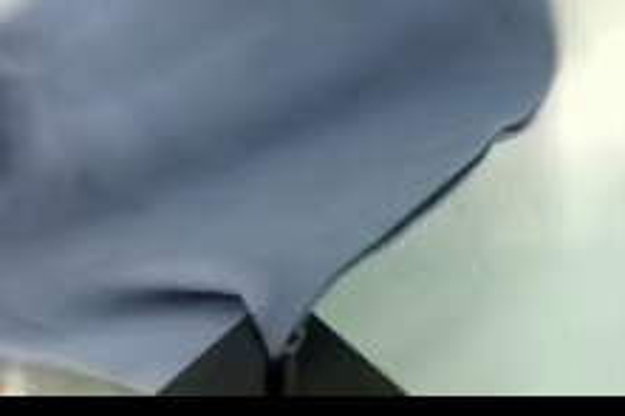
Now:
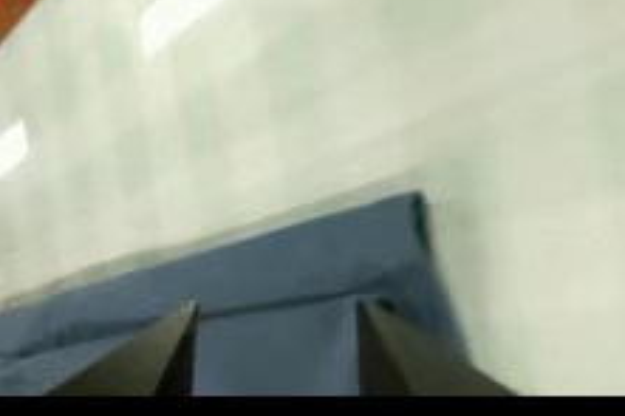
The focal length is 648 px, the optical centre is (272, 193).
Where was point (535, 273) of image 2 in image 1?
out of view
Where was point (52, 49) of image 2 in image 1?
out of view
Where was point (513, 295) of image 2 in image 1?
out of view
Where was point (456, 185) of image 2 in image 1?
out of view
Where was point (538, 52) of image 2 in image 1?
out of view
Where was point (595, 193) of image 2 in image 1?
out of view
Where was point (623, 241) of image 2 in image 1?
out of view
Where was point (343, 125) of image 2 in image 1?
out of view
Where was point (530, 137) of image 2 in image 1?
out of view
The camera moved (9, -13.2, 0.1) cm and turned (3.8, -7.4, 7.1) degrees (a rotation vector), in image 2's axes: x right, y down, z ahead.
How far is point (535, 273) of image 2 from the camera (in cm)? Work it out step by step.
Same point in image 1: out of view, so can't triangulate
Depth by eye ≈ 26.5 cm
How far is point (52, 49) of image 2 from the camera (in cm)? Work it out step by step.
Same point in image 1: out of view, so can't triangulate
Depth by eye ≈ 52.6 cm
